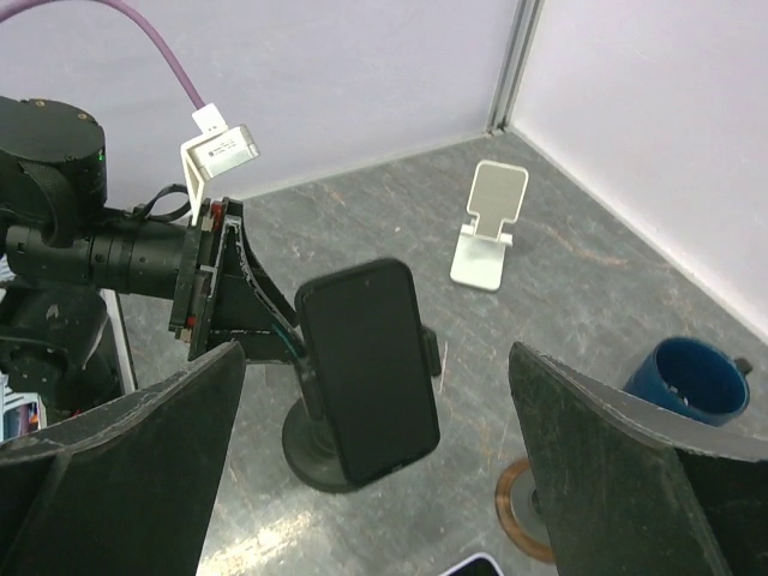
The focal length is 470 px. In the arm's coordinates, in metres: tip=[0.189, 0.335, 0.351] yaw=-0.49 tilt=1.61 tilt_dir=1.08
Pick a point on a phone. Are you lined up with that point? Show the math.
Phone: pixel (367, 367)
Where the gripper would land if lowered vertically: below the picture
Gap right in the picture ~ 0.001 m
Gap up in the picture ~ 0.079 m
Picture right, in the arm's axes = (cos(yaw), sin(yaw)) = (cos(-0.49), sin(-0.49)) = (0.882, -0.471)
Picture up, in the arm's axes = (-sin(yaw), cos(yaw)) = (0.471, 0.882)
Move = gap right * picture right + gap up * picture up = 0.001 * (0.882, -0.471) + 0.079 * (0.471, 0.882) = (0.038, 0.069) m
Goal = tip + move = (0.189, 0.335) + (0.038, 0.069) = (0.227, 0.404) m
Distance to move = sqrt(0.038**2 + 0.069**2) = 0.079 m
Lined up (within 0.02 m)? 0.079 >= 0.02, so no
